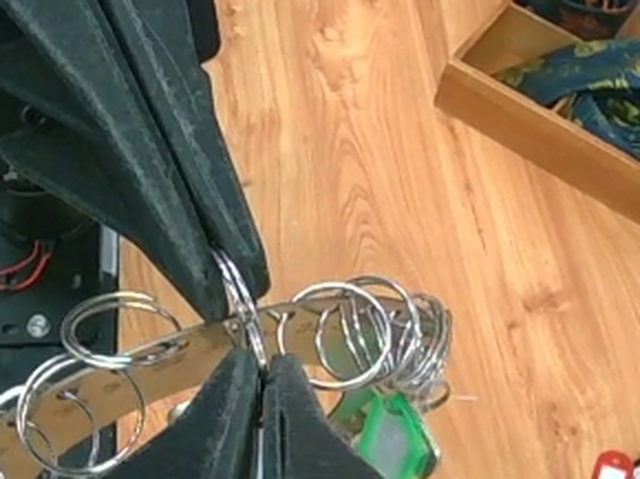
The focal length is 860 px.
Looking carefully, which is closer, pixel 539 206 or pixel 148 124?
pixel 148 124

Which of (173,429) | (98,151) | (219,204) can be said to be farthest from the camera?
(98,151)

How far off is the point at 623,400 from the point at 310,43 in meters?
0.362

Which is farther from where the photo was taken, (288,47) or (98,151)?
(288,47)

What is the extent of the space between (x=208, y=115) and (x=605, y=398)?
464 millimetres

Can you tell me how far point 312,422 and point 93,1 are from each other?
8.9 centimetres

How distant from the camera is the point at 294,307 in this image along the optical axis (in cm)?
16.7

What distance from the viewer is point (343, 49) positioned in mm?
699

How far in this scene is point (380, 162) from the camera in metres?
0.639

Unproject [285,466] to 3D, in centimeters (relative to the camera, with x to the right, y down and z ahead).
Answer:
(-0.4, 2.5, 9.3)

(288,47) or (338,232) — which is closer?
(338,232)

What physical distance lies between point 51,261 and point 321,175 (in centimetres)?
19.9

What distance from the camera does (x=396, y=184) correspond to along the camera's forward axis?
62.9 cm

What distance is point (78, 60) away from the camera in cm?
14.9

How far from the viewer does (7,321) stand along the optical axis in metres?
0.526

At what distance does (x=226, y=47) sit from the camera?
687 millimetres

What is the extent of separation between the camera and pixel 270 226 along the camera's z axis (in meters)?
0.596

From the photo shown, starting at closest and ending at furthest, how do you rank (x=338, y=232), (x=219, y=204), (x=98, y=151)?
1. (x=219, y=204)
2. (x=98, y=151)
3. (x=338, y=232)

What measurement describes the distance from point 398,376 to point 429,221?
43.5cm

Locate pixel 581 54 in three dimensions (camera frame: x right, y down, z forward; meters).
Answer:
(0.194, -0.138, 0.646)

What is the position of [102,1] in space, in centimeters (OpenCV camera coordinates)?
(-3.9, -4.3, 15.3)

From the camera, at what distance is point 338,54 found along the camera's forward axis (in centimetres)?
69.5

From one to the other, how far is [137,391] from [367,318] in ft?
0.160
